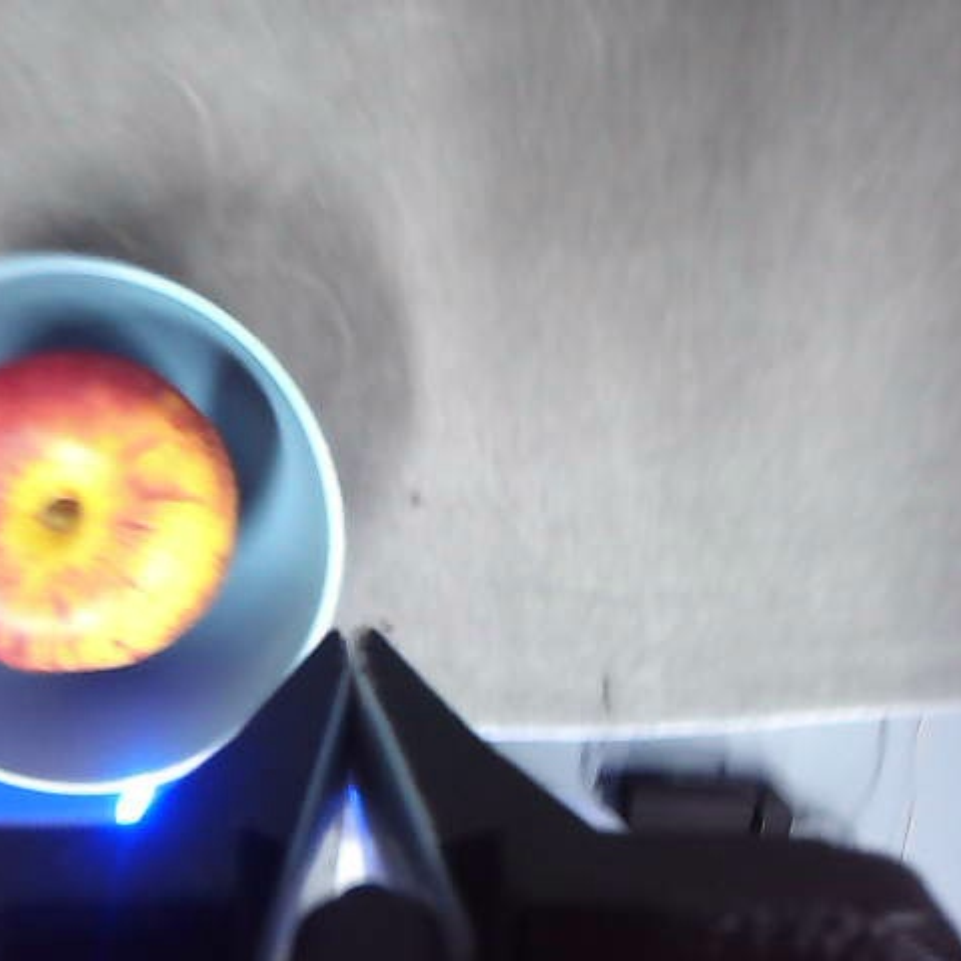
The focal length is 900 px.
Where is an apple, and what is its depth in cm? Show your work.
Position in the image: (63, 491)
Edge pixels: (55, 353), (72, 669)
Apparent size = sqrt((72 - 55)^2 + (669 - 353)^2) = 316 px
Actual size: about 6.9 cm
Distance from the camera = focal length * actual size / apparent size = 900 * 6.9 / 316 = 19.7 cm
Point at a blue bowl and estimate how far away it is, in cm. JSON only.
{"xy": [49, 731], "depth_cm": 22.1}
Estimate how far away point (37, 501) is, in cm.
19.2
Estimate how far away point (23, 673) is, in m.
0.23
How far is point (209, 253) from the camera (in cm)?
24.3
